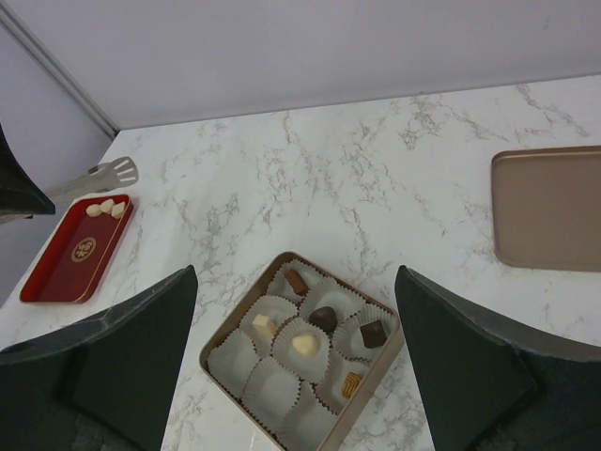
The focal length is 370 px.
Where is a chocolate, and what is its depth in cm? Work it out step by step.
Pixel: (372, 333)
Opposite edges: (363, 338), (384, 331)
Apparent size = √((384 − 363)² + (338 − 331)²) = 22 px
True size ≈ 2.6 cm
Depth = focal length × true size / apparent size = 370 × 2.6 / 22 = 43.7 cm
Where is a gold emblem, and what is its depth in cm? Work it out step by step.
Pixel: (82, 251)
Opposite edges: (73, 260), (94, 239)
Apparent size = √((94 − 73)² + (260 − 239)²) = 30 px
True size ≈ 5.6 cm
Depth = focal length × true size / apparent size = 370 × 5.6 / 30 = 69.1 cm
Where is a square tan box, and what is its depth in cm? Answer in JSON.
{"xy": [395, 342], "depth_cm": 40.2}
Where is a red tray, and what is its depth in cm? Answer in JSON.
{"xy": [68, 272], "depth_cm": 69.1}
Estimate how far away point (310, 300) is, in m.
0.481
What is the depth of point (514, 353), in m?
0.068
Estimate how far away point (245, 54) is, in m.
0.705
